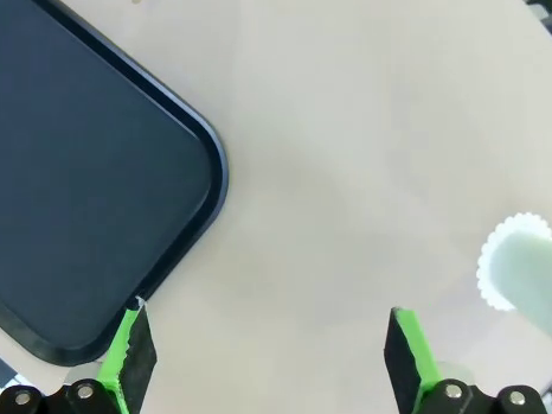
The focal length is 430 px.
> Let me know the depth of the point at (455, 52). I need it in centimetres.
The depth is 33.1 cm.
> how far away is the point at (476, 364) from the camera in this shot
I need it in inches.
Somewhere near 15.4 in.
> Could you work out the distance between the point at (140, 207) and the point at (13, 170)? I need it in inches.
It's about 4.7 in.
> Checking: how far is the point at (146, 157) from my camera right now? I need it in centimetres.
32.4 cm.
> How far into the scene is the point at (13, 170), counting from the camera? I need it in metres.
Maybe 0.316 m.
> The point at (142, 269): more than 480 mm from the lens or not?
no
